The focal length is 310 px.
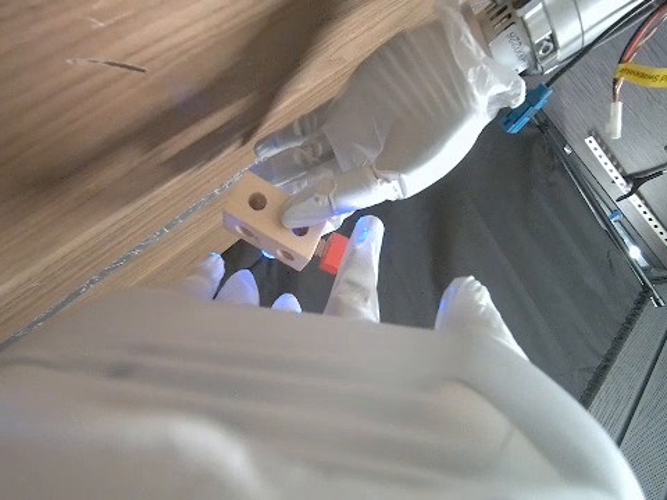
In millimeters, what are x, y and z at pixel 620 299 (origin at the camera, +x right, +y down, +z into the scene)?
(765, 124, 887)

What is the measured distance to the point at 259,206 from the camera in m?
0.19

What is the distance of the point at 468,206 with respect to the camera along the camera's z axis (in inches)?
31.16

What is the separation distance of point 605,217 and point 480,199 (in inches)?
16.19

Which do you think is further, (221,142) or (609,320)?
(609,320)

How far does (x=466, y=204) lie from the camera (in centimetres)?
79.0

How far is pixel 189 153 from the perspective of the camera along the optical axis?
9.41 inches

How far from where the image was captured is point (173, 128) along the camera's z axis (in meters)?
0.20

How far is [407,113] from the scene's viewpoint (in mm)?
186

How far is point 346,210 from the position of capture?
0.18m

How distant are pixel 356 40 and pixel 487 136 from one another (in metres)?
0.68

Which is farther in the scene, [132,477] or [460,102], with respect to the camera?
[460,102]

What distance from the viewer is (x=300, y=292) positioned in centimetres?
60.5

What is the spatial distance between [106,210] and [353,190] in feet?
0.59

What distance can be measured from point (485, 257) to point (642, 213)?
146.6 centimetres

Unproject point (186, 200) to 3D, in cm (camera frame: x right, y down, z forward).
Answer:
(-14.6, -4.5, 29.7)

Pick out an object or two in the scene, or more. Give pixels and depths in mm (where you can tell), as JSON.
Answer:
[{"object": "pale wooden block", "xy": [273, 221], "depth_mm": 185}, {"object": "screw", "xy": [334, 256]}]

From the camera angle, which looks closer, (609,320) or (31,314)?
(31,314)
